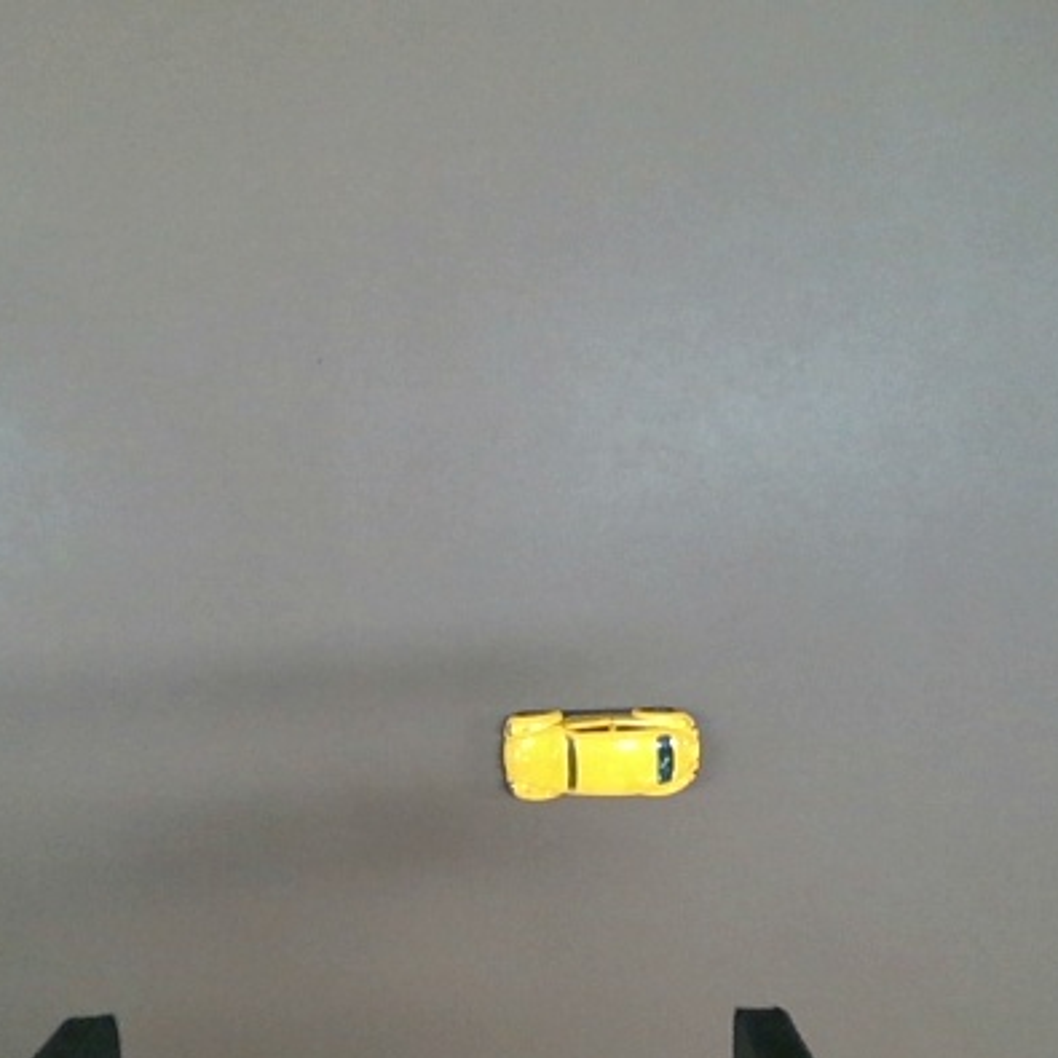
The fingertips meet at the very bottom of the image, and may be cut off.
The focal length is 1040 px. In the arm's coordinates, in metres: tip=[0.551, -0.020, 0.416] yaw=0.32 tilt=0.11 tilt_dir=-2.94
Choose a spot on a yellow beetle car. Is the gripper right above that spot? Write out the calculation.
Yellow beetle car: pixel (558, 751)
Spot straight below the gripper: (554, 675)
Error right in the image ≈ 0.003 m
Error up in the image ≈ -0.038 m
Image right, in the arm's axes = (cos(yaw), sin(yaw)) = (cos(0.32), sin(0.32)) = (0.949, 0.315)
Image up, in the arm's axes = (-sin(yaw), cos(yaw)) = (-0.315, 0.949)
Move = error right · image right + error up · image up = 0.003 · (0.949, 0.315) + (-0.038) · (-0.315, 0.949) = (0.015, -0.035) m
New position = tip + move = (0.551, -0.020) + (0.015, -0.035) = (0.566, -0.055) m
Distance to move = √(0.015² + (-0.035)²) = 0.038 m
Lined up (within 0.02 m)? 0.038 ≥ 0.02, so no
